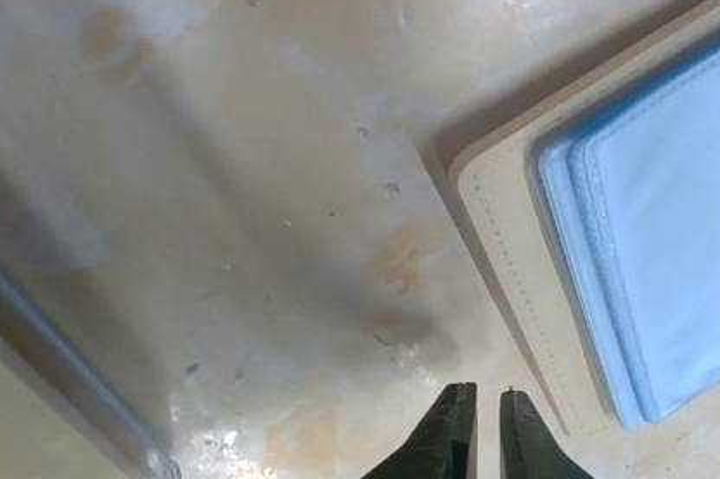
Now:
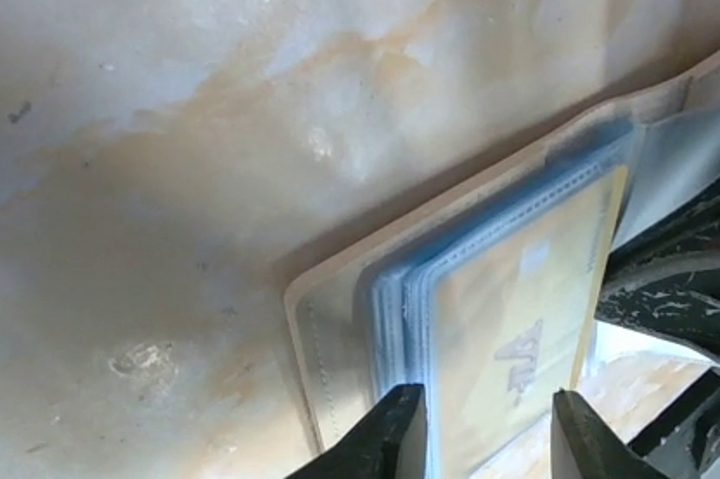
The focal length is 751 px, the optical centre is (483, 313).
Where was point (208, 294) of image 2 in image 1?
[370, 165]
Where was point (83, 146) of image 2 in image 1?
out of view
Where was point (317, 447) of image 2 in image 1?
[484, 364]
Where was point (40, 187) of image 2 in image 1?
[211, 21]
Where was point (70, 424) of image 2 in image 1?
[239, 277]
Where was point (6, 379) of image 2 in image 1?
[182, 216]
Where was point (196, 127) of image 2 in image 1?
out of view
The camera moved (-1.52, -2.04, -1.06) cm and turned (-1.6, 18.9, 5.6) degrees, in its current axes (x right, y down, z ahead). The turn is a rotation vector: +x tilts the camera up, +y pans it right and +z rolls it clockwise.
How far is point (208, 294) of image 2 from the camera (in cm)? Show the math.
Match in image 1: (370, 165)
Lens distortion: small
Corrected for the turn = (370, 165) rotated by (1.6, -18.9, -5.6) degrees = (74, 150)
Parallax in y = 150 − 294 = -144 px
Pixels from centre = 150 − 313 = -163 px
Depth = (focal length × move down − pixels from centre × move ahead) ÷ parallax = (751 × (-2.04) − (-163) × (-1.06)) ÷ (-144) = (-1532.04 − 172.78) ÷ (-144) = -1704.82 ÷ (-144) = 11.8 cm
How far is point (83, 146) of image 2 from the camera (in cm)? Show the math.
Match in image 1: out of view, so can't triangulate
Estimated depth ≈ 9.0 cm
